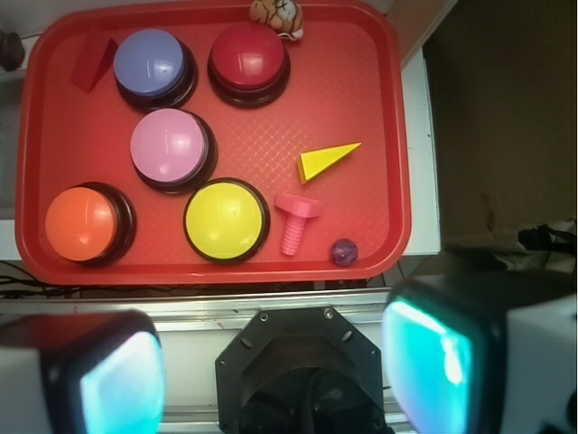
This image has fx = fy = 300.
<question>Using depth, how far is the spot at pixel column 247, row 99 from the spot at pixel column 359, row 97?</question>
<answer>Best guess: 0.123 m.</answer>
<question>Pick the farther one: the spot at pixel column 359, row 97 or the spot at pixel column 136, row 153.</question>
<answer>Probably the spot at pixel column 359, row 97.</answer>
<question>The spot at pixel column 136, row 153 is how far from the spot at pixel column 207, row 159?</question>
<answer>0.066 m</answer>
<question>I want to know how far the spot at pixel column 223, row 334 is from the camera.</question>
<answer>Around 0.305 m.</answer>
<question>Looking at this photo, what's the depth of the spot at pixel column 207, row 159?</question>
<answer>Somewhere near 0.294 m.</answer>
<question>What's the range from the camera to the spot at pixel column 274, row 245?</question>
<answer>I'd estimate 0.310 m.</answer>
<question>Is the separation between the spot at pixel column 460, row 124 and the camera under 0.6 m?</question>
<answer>yes</answer>
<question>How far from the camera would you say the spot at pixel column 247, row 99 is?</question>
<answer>Approximately 0.306 m.</answer>
